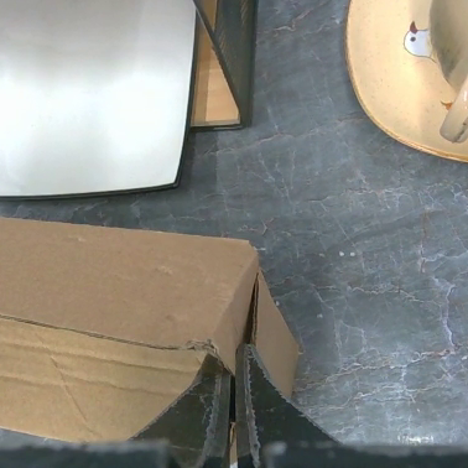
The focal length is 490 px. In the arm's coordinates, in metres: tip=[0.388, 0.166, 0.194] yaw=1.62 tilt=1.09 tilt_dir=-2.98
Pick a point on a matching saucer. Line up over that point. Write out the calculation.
Matching saucer: at (405, 94)
Going straight down, the gripper lands at: (296, 373)
Gap right in the picture ~ 0.080 m
Gap up in the picture ~ 0.185 m
Picture right, in the arm's axes = (cos(yaw), sin(yaw)) = (cos(1.62), sin(1.62)) = (-0.049, 0.999)
Picture up, in the arm's axes = (-sin(yaw), cos(yaw)) = (-0.999, -0.049)
Move = gap right * picture right + gap up * picture up = 0.080 * (-0.049, 0.999) + 0.185 * (-0.999, -0.049) = (-0.189, 0.071) m
Target = tip + move = (0.388, 0.166) + (-0.189, 0.071) = (0.199, 0.237) m
Distance to move = sqrt((-0.189)**2 + 0.071**2) = 0.202 m
Already lined up (within 0.02 m)? 0.202 >= 0.02, so no
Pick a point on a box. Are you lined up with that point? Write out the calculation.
Box: at (61, 300)
Going straight down, the gripper lands at: (296, 373)
Gap right in the picture ~ -0.050 m
Gap up in the picture ~ 0.017 m
Picture right, in the arm's axes = (cos(yaw), sin(yaw)) = (cos(1.62), sin(1.62)) = (-0.049, 0.999)
Picture up, in the arm's axes = (-sin(yaw), cos(yaw)) = (-0.999, -0.049)
Move = gap right * picture right + gap up * picture up = -0.050 * (-0.049, 0.999) + 0.017 * (-0.999, -0.049) = (-0.015, -0.051) m
Target = tip + move = (0.388, 0.166) + (-0.015, -0.051) = (0.373, 0.115) m
Distance to move = sqrt((-0.015)**2 + (-0.051)**2) = 0.053 m
Lined up (within 0.02 m)? 0.053 >= 0.02, so no
